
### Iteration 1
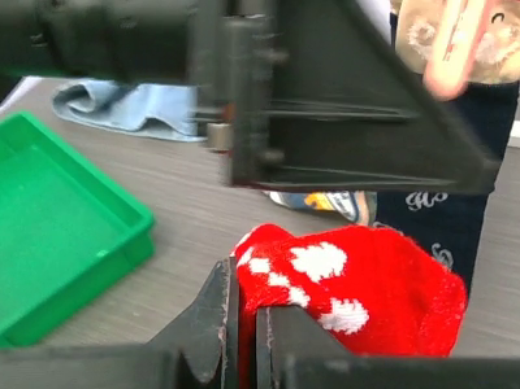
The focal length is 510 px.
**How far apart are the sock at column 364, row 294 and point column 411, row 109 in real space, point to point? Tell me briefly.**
Estimated: 7.3 cm.

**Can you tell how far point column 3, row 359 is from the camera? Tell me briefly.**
About 3.4 cm.


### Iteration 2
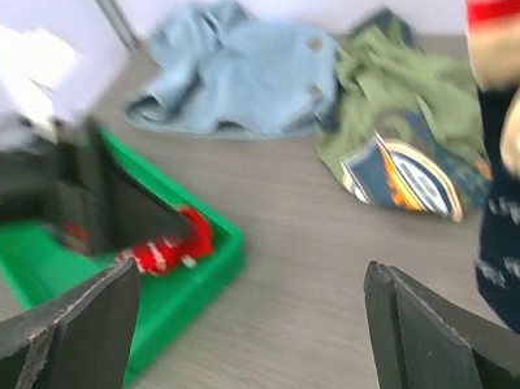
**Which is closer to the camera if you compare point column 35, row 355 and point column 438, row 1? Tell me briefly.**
Point column 35, row 355 is in front.


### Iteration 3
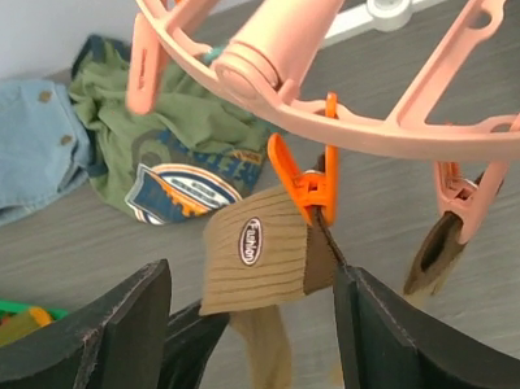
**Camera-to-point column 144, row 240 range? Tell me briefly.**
Around 66.4 cm.


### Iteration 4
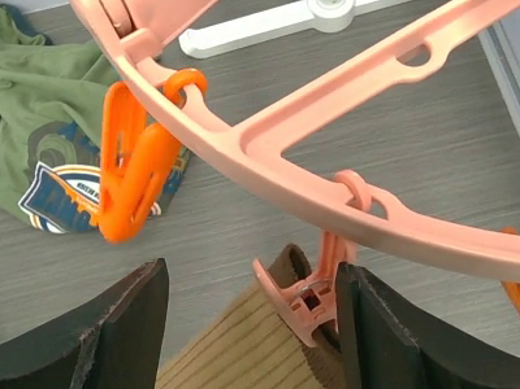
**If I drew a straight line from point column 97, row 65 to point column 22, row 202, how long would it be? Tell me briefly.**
17.2 cm

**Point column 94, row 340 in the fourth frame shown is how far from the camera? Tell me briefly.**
That's 8.8 cm.

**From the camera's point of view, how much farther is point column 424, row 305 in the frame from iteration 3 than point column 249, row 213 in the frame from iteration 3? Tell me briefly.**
I'd say 25.0 cm.

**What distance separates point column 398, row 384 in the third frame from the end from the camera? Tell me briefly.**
12.2 cm.

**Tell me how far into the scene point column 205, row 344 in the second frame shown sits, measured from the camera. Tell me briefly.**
57.9 cm.

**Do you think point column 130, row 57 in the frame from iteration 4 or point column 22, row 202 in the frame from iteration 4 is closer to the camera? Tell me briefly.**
Point column 130, row 57 in the frame from iteration 4 sits closer.

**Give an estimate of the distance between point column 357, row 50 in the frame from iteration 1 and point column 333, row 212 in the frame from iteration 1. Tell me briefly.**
I'd say 47.2 cm.

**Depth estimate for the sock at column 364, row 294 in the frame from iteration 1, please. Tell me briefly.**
About 11.3 cm.

